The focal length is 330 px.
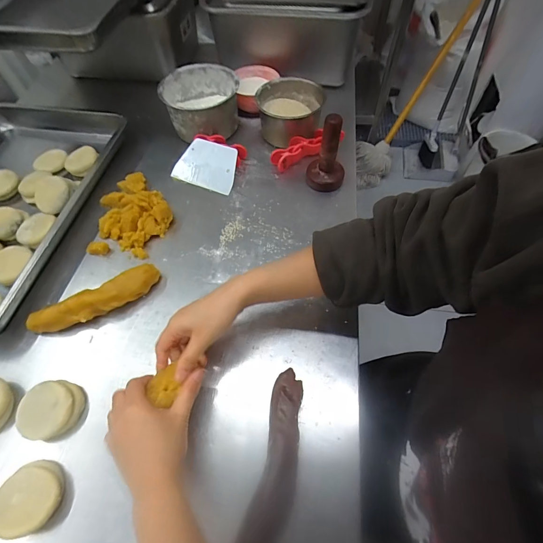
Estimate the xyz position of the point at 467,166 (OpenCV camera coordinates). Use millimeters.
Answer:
(989, -533, 1662)

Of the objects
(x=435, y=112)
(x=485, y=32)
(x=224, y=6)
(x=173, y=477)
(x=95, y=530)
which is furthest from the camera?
(x=435, y=112)

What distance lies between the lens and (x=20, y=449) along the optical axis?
39.6 cm

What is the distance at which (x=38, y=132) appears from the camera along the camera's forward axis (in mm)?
712

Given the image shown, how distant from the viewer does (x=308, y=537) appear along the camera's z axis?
0.327 metres

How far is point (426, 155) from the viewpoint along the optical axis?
5.345ft

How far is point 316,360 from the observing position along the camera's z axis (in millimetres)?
439

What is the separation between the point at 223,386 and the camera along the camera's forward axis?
0.424 metres

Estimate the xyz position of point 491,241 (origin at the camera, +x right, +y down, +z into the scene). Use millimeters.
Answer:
(157, -21, 235)

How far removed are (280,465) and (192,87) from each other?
0.714 m

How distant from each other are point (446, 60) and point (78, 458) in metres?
2.091

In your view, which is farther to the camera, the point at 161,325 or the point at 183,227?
the point at 183,227

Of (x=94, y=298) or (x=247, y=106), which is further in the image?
(x=247, y=106)

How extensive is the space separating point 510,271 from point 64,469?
499 mm

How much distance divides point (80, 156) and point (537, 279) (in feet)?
2.311

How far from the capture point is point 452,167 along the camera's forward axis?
167.3cm

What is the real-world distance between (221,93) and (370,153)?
1.203m

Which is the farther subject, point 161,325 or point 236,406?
point 161,325

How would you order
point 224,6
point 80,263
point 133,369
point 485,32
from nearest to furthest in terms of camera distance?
point 133,369 < point 80,263 < point 224,6 < point 485,32

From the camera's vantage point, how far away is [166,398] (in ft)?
1.194

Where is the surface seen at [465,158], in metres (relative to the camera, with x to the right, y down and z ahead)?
(1.006, -0.584, 1.707)

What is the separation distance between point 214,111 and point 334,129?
0.768ft

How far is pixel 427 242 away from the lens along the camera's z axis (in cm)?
30.2
